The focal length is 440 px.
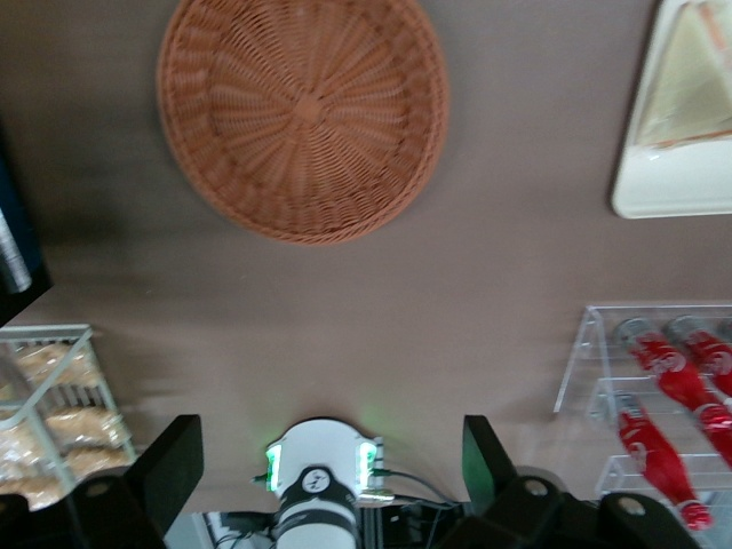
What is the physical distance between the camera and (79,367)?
64.4 centimetres

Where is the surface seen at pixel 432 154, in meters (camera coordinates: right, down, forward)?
(0.068, -0.135, 0.477)

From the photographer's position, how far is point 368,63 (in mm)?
473

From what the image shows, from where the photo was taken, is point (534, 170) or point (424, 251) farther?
point (424, 251)

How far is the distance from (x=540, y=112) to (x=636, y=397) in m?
0.456

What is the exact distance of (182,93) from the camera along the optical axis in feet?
1.505

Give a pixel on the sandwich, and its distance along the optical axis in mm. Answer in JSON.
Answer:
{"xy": [695, 80], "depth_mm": 485}

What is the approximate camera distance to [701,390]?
0.553m

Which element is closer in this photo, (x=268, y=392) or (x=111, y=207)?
(x=111, y=207)

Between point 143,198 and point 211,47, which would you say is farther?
point 143,198

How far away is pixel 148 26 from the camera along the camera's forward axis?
1.490ft

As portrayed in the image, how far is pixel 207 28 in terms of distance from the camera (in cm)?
43.8

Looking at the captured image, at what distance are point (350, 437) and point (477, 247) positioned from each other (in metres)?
0.380

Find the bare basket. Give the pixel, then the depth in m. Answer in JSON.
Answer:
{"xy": [303, 113], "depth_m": 0.496}

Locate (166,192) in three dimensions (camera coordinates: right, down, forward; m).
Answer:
(-0.249, -0.108, 0.543)

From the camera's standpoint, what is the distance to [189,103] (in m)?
0.470

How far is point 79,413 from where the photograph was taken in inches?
26.99

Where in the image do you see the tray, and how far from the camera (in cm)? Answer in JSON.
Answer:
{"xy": [675, 172], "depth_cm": 54.8}

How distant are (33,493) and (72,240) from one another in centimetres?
44.6

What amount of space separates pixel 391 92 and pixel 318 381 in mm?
441
